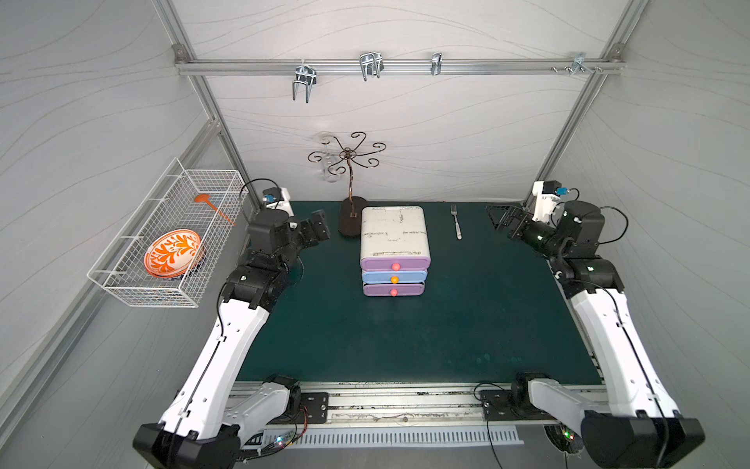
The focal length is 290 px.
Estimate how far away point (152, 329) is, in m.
0.69
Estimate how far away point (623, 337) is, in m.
0.43
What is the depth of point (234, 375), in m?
0.43
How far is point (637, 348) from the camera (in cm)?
42.1
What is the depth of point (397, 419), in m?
0.74
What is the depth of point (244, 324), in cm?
43.6
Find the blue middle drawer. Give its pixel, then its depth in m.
(368, 277), 0.865 m
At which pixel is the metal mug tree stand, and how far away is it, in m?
(352, 212), 1.150 m
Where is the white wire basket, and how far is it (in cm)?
(167, 248), 64.3 cm
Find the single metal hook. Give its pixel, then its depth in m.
(436, 65), 0.799 m
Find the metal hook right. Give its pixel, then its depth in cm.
(578, 63), 78.4 cm
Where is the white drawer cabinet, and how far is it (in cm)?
(395, 231), 84.8 cm
